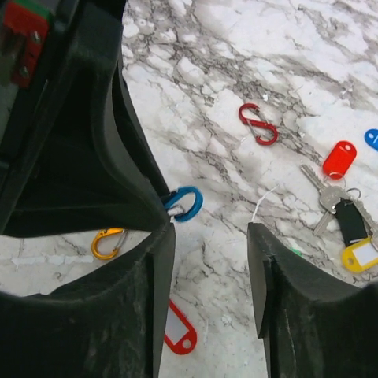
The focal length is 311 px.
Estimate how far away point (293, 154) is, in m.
0.297
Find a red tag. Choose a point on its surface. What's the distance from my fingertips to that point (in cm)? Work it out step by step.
Where the fingertips would meet: pixel (210, 228), depth: about 14.9 cm
Red tag: pixel (339, 160), depth: about 29.3 cm
Forward = object depth - fingertip depth = 29.3 - 14.9 = 14.4 cm
Right of the fingertips: about 11.6 cm
Down from the fingertips: about -4.7 cm
Distance = sqrt(forward^2 + right^2 + down^2) = sqrt(14.4^2 + 11.6^2 + (-4.7)^2) = 19.1 cm
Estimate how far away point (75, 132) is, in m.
0.100
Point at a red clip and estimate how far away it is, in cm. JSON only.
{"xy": [257, 123], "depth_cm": 30.1}
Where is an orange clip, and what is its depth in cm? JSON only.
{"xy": [107, 243], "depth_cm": 25.2}
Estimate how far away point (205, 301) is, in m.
0.241
